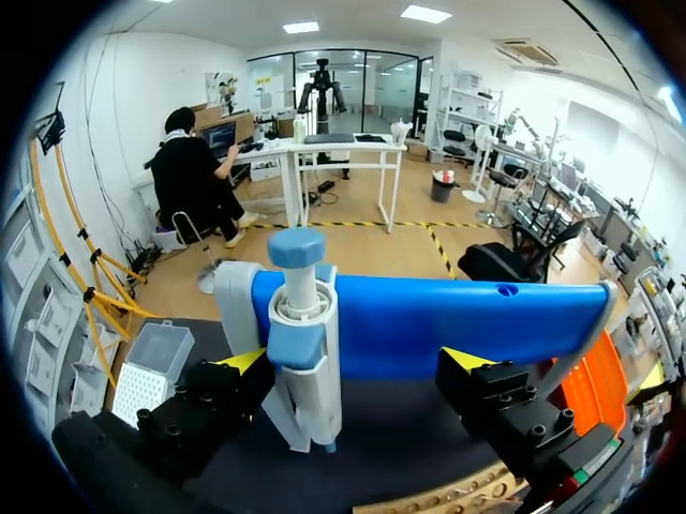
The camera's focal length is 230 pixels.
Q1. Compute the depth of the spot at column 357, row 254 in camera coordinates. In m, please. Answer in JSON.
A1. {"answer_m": 1.68}

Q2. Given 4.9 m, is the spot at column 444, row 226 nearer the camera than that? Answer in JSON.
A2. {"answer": true}

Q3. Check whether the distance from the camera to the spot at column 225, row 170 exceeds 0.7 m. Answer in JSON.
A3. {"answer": true}

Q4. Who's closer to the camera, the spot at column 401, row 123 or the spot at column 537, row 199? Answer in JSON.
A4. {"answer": "spot at column 401, row 123"}

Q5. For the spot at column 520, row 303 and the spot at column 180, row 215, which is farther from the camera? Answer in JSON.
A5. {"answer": "spot at column 180, row 215"}

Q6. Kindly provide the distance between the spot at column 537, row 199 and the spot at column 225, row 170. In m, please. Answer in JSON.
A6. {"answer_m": 2.91}

